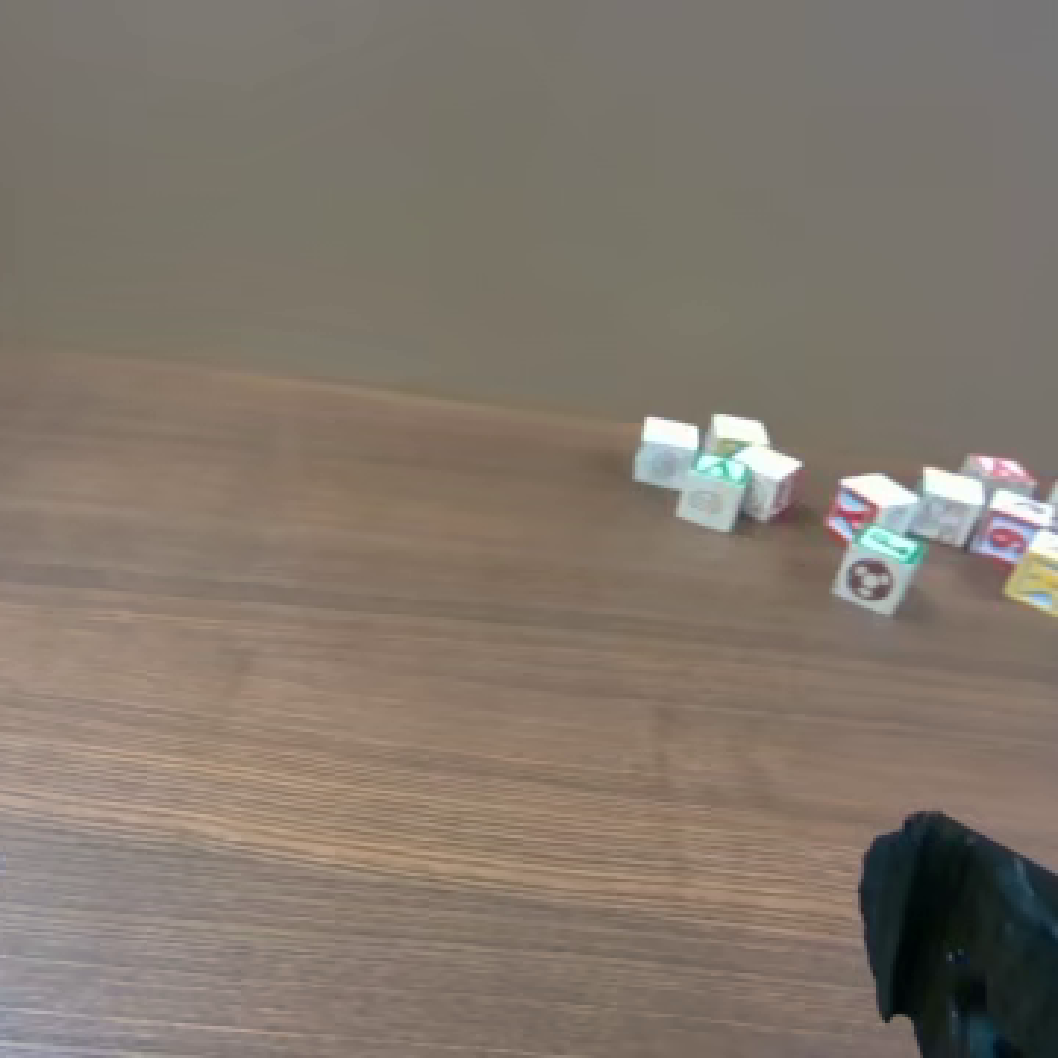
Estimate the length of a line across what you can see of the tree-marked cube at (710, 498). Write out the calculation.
True size ≈ 3.8 cm
Edge pixels: (701, 525), (724, 459)
Size in pixels = √((724 − 701)² + (525 − 459)²) = 70 px
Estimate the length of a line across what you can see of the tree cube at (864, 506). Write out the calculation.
True size ≈ 4.4 cm
Edge pixels: (829, 514), (916, 496)
Size in pixels = √((916 − 829)² + (514 − 496)²) = 89 px
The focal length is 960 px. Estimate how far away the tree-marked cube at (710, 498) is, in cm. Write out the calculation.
Depth = focal length × true size / size in pixels = 960 × 3.8 / 70 = 52.1 cm
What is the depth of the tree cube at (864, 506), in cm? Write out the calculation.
Depth = focal length × true size / size in pixels = 960 × 4.4 / 89 = 47.5 cm
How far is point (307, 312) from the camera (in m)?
0.611
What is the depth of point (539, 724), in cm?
36.8
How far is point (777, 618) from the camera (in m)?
0.448
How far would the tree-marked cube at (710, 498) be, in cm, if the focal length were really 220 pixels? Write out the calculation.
Depth = focal length × true size / size in pixels = 220 × 3.8 / 70 = 11.9 cm
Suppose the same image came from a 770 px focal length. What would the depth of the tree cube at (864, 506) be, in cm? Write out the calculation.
Depth = focal length × true size / size in pixels = 770 × 4.4 / 89 = 38.1 cm
